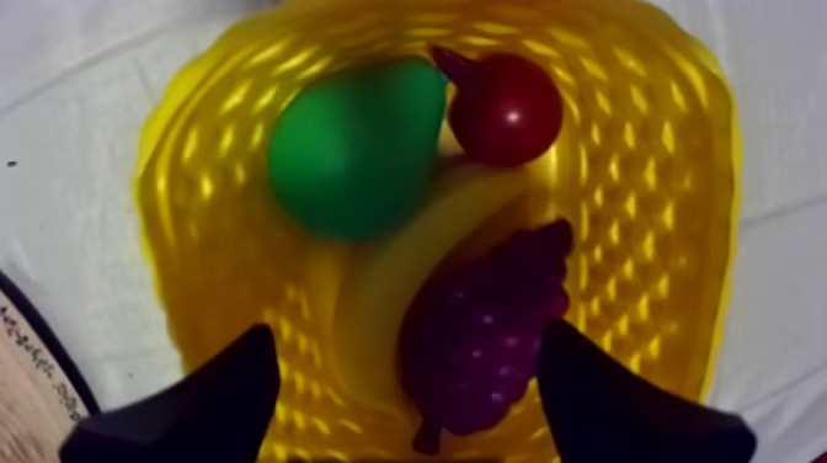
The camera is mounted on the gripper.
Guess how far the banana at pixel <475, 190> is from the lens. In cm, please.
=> 20 cm.
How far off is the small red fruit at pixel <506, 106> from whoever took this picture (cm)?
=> 17 cm.
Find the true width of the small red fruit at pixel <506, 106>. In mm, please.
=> 43 mm.
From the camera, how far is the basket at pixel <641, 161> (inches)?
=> 7 in.
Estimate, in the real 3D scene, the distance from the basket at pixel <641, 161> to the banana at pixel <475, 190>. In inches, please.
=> 3 in.
